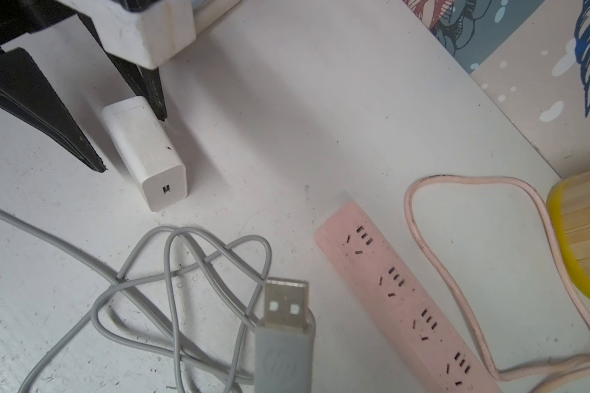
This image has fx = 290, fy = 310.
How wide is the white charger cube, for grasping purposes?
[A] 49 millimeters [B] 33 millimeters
[B] 33 millimeters
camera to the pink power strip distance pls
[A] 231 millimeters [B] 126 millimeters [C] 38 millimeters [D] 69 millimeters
[A] 231 millimeters
